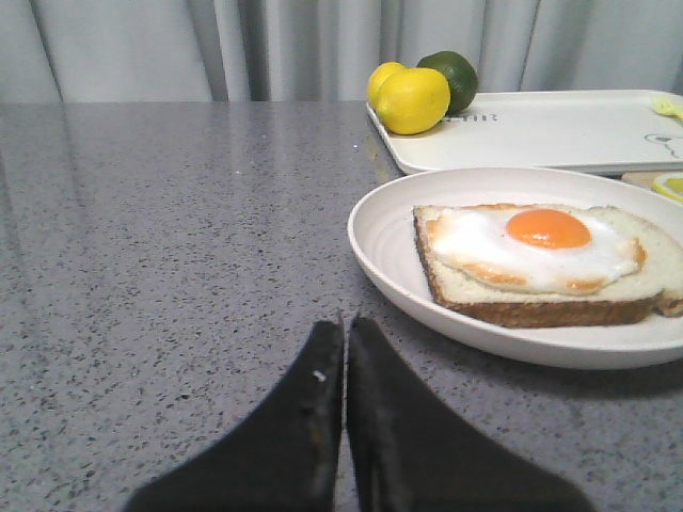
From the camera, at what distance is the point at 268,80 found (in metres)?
0.70

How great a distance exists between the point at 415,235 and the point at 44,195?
282mm

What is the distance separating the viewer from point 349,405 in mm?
108

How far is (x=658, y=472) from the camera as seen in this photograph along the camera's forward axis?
174 millimetres

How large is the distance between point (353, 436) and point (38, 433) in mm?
145

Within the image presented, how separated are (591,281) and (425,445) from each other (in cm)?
20.1

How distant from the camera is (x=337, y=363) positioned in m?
0.10

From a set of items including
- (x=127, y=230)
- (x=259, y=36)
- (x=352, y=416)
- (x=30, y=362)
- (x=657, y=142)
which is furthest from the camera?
(x=259, y=36)

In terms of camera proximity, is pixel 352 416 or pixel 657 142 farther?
pixel 657 142

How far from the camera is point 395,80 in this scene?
0.51m

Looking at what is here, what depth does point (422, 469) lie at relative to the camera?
6.2 cm

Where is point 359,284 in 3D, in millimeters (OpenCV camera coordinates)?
(9, 28, 281)

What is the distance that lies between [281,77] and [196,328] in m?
0.51

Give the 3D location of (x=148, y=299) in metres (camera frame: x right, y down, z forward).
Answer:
(-0.099, 0.034, 0.268)

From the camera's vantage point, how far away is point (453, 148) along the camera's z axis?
0.49m

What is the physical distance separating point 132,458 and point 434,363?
0.399 ft

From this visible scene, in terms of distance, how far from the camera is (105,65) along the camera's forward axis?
0.65 meters

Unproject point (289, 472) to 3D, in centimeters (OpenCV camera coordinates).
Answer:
(-0.6, 2.9, 6.3)

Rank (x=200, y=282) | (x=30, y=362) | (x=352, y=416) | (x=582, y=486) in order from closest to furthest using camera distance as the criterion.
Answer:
(x=352, y=416) < (x=582, y=486) < (x=30, y=362) < (x=200, y=282)

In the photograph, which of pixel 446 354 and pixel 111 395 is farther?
pixel 446 354

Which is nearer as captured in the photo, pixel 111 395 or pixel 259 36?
pixel 111 395

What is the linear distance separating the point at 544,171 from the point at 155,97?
19.97 inches

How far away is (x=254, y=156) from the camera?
0.48 meters
